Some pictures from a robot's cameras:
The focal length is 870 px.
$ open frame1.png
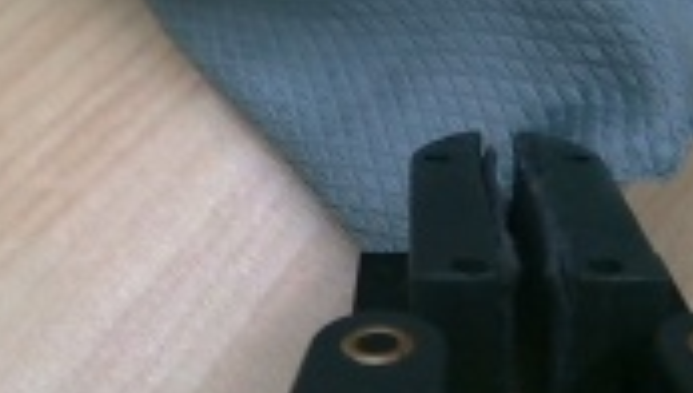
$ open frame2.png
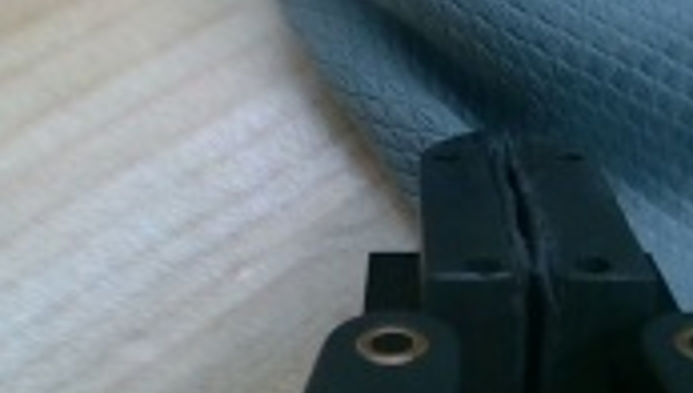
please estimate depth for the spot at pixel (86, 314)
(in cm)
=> Approximately 12 centimeters.
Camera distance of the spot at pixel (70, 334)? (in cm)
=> 12 centimeters, roughly.
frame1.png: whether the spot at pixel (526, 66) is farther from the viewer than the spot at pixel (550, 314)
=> yep
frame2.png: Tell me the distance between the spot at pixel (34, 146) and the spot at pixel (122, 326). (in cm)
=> That's roughly 3 centimeters.
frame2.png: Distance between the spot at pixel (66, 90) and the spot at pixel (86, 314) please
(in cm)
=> My estimate is 3 centimeters.
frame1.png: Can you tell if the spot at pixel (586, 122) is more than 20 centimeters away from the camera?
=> nope
